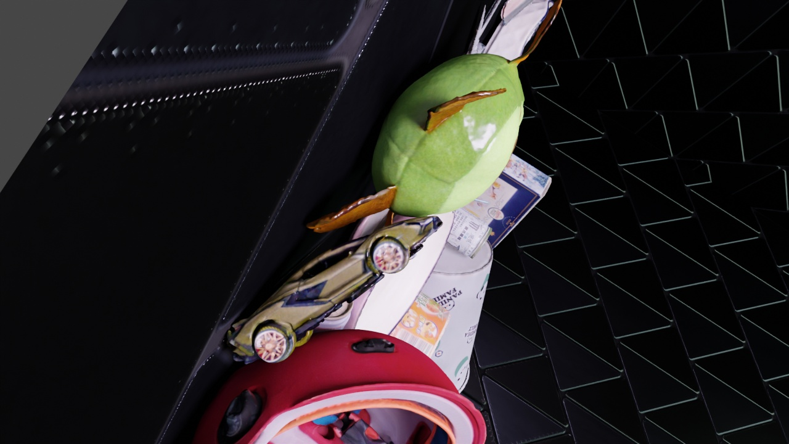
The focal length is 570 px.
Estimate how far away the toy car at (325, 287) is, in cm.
36.6
